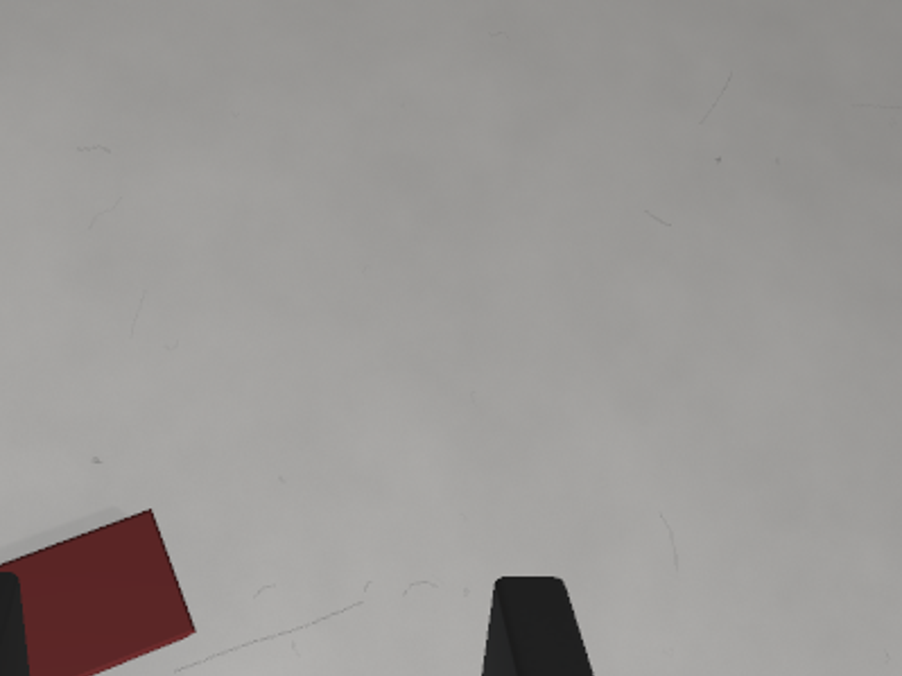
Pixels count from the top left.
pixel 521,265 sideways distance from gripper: Right: 3.7 in
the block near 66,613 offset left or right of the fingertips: Left: 2.3 in
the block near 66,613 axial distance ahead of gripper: 6.7 in
